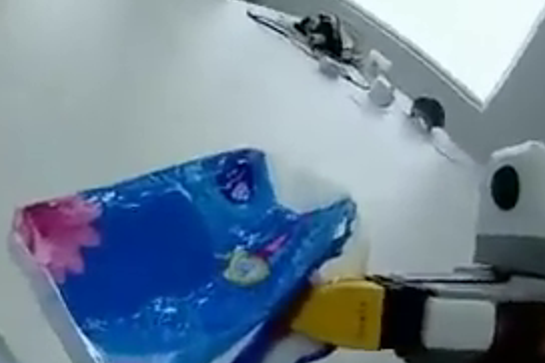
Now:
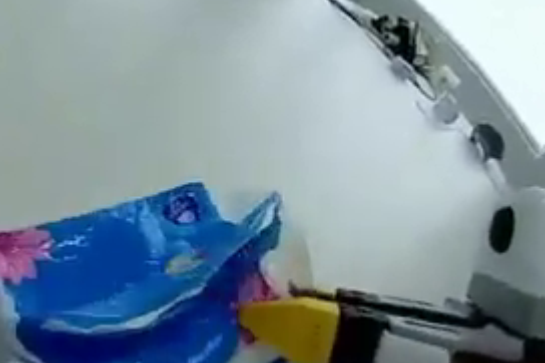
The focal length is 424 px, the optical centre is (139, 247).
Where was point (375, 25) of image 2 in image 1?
[299, 28]
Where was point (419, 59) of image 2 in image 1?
[347, 52]
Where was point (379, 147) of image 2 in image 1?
[320, 154]
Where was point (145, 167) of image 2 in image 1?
hidden
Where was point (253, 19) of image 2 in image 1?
[184, 63]
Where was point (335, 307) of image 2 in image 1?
moved
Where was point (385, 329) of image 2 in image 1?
moved
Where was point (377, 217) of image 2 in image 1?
hidden
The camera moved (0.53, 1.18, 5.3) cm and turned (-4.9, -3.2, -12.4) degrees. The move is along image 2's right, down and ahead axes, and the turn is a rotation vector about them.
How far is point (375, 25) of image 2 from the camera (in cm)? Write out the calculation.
In image 1: (299, 28)
Lens distortion: too large to triangulate
Depth by eye ~ 101.9 cm
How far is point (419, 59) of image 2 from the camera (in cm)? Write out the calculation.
In image 1: (347, 52)
Lens distortion: too large to triangulate
Depth by eye ~ 97.0 cm
